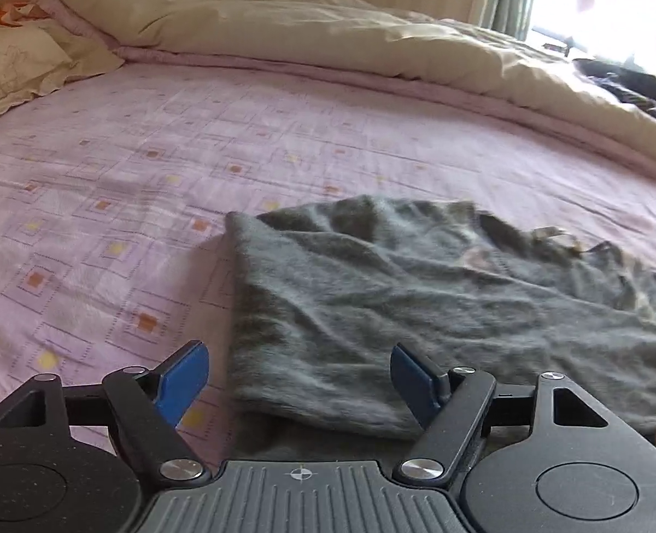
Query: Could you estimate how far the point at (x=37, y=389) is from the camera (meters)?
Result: 0.08m
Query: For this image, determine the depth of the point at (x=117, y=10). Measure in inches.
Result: 21in
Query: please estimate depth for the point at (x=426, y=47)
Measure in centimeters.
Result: 58cm
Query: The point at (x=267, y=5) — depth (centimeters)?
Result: 62cm
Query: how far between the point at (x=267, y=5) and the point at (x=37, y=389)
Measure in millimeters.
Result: 739mm
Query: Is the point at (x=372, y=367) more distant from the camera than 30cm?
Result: No
